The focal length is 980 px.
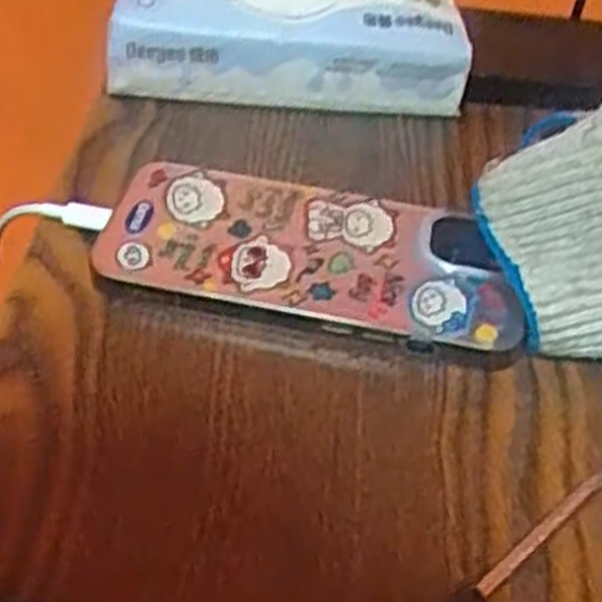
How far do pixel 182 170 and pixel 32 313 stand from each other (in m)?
0.082

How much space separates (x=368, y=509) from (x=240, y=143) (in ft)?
0.593

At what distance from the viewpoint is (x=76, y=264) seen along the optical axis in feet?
1.084

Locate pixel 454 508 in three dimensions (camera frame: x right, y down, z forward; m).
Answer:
(0.043, 0.058, 0.278)

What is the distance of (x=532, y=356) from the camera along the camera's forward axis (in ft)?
1.040

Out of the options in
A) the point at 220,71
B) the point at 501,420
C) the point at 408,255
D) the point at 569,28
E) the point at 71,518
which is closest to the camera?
the point at 71,518

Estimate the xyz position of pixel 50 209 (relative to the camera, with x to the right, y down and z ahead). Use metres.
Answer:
(-0.088, -0.032, 0.343)

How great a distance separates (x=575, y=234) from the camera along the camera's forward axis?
310 mm

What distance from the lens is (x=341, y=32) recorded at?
397mm

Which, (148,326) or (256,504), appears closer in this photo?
(256,504)

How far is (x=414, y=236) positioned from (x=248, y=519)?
4.90 inches

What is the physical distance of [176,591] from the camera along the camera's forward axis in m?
0.250

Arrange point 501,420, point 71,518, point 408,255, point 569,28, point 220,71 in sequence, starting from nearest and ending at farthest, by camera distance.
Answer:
point 71,518
point 501,420
point 408,255
point 220,71
point 569,28

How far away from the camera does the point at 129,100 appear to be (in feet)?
1.329

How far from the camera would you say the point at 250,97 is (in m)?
0.410

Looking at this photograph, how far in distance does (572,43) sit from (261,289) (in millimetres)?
227

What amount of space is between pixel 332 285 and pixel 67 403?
0.095m

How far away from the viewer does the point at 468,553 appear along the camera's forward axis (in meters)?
0.268

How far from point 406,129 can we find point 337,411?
0.159 m

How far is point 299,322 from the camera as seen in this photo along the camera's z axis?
317mm

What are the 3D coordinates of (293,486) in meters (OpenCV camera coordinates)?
(-0.002, 0.053, 0.279)

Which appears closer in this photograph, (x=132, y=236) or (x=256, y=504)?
(x=256, y=504)

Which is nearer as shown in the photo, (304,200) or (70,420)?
(70,420)
